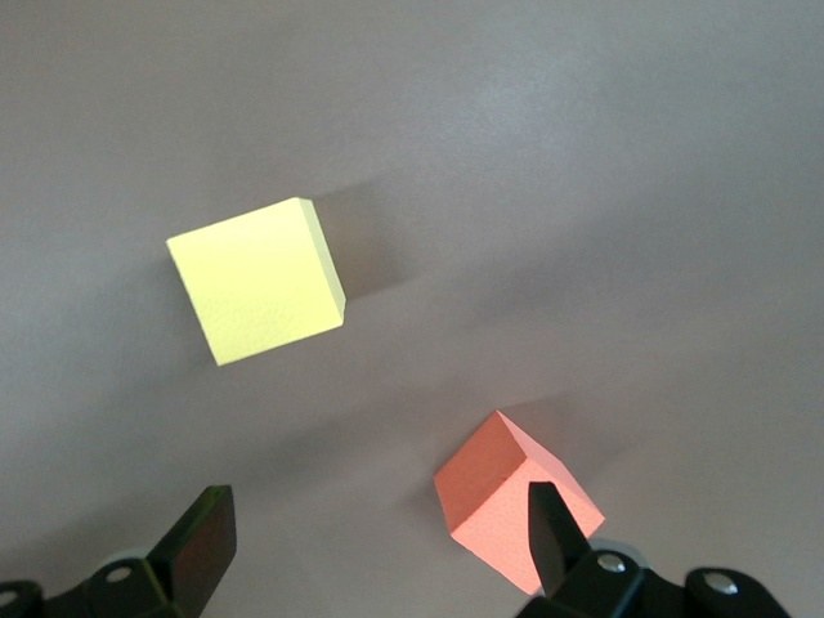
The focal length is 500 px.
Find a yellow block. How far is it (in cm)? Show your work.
Position in the image: (259, 276)
Opposite edges: (238, 217), (280, 344)
Size in the image = sqrt((280 - 238)^2 + (344 - 217)^2) = 134 px
True size ≈ 5.9 cm
Depth = focal length * true size / size in the image = 500 * 5.9 / 134 = 22.0 cm
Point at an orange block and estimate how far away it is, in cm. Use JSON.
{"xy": [482, 483], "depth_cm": 27.0}
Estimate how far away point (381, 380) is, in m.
0.302
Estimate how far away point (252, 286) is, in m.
0.221
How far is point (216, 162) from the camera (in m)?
0.269
